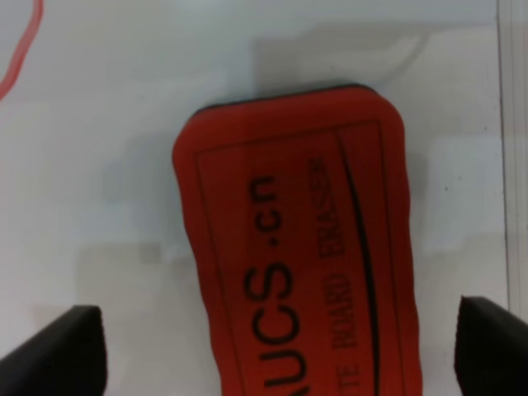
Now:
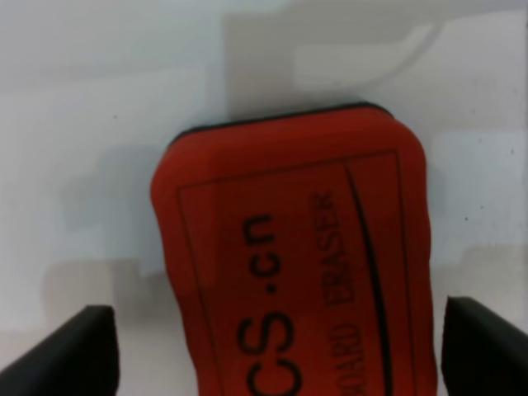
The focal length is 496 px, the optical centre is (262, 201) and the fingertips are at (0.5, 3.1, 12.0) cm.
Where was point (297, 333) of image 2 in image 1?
[295, 282]
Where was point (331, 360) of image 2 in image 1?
[324, 307]
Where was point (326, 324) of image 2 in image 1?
[320, 274]
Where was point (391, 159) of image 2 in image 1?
[374, 128]
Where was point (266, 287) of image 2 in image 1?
[269, 240]
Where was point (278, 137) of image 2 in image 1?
[281, 112]
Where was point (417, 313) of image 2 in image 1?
[397, 265]
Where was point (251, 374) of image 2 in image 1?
[255, 318]
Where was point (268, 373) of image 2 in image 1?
[270, 318]
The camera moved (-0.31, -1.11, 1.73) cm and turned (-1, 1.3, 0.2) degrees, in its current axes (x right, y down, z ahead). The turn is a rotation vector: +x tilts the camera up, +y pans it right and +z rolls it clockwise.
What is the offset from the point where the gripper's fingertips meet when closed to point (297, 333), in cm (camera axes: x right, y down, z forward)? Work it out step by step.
Match in image 1: (295, 282)
Lens distortion: small
Corrected for the turn = (295, 282) rotated by (1, -1.3, -0.2) degrees = (284, 273)
Disparity in y = 273 - 333 = -60 px
Pixels from centre = 273 - 201 = 72 px
Depth = (focal length * move down - pixels from centre * move ahead) / disparity = (496 * (-1.11) - 72 * 1.73) / (-60) = (-550.56 - 124.56) / (-60) = -675.12 / (-60) = 11.3 cm
Right of the camera = (x - centre x) * depth / focal length = (297 - 262) * 11.3 / 496 = 0.8 cm
Down from the camera = (y - centre y) * depth / focal length = (333 - 201) * 11.3 / 496 = 3.0 cm
Offset = (right, down, depth) - fingertips = (0.8, 3.0, 11.3) - (0.5, 3.1, 12.0) = (0.3, -0.1, -0.7) cm
Would the fingertips close on that exact spot? yes
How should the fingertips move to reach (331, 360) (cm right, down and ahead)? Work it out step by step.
Match in image 1: (324, 307)
Lens distortion: small
Corrected for the turn = (324, 307) rotated by (1, -1.3, -0.2) degrees = (313, 298)
Disparity in y = 298 - 360 = -62 px
Pixels from centre = 298 - 201 = 97 px
Depth = (focal length * move down - pixels from centre * move ahead) / disparity = (496 * (-1.11) - 97 * 1.73) / (-62) = (-550.56 - 167.81) / (-62) = -718.37 / (-62) = 11.6 cm
Right of the camera = (x - centre x) * depth / focal length = (331 - 262) * 11.6 / 496 = 1.6 cm
Down from the camera = (y - centre y) * depth / focal length = (360 - 201) * 11.6 / 496 = 3.7 cm
Offset = (right, down, depth) - fingertips = (1.6, 3.7, 11.6) - (0.5, 3.1, 12.0) = (1.1, 0.6, -0.4) cm
Would the fingertips close on that exact spot? yes
